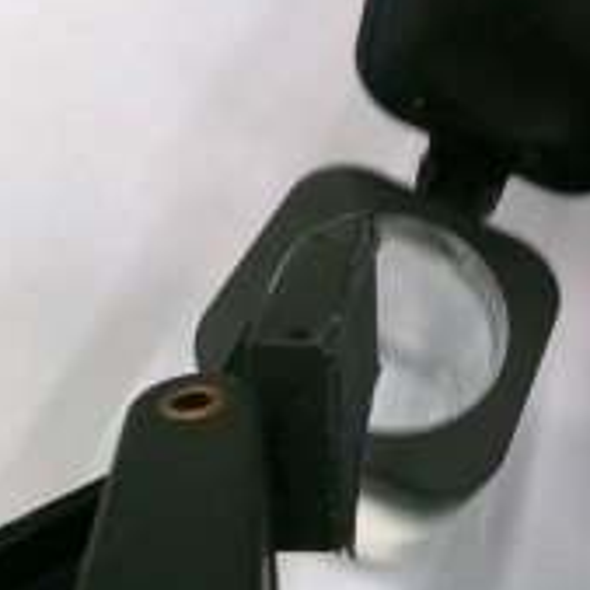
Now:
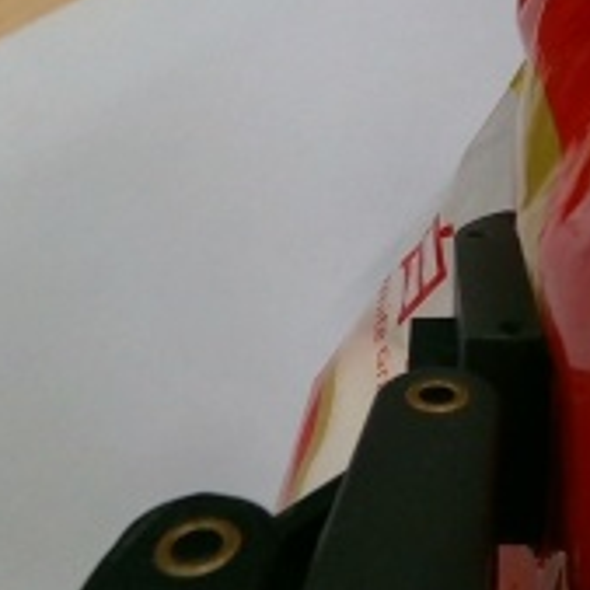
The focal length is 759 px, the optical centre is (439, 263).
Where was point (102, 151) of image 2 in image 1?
out of view
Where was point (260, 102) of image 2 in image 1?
out of view
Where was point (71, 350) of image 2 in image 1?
out of view
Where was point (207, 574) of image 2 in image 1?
on the gripper
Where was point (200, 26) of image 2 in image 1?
out of view
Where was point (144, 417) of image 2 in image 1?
out of view
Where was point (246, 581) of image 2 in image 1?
on the gripper
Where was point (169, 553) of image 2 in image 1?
on the gripper
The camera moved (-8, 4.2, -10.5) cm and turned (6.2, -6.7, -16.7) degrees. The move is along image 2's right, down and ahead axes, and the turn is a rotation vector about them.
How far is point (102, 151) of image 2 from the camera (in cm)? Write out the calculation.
Match in image 1: out of view, so can't triangulate
Depth by eye ≈ 32.9 cm
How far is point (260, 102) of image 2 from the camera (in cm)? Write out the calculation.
Match in image 1: out of view, so can't triangulate
Depth by eye ≈ 36.8 cm
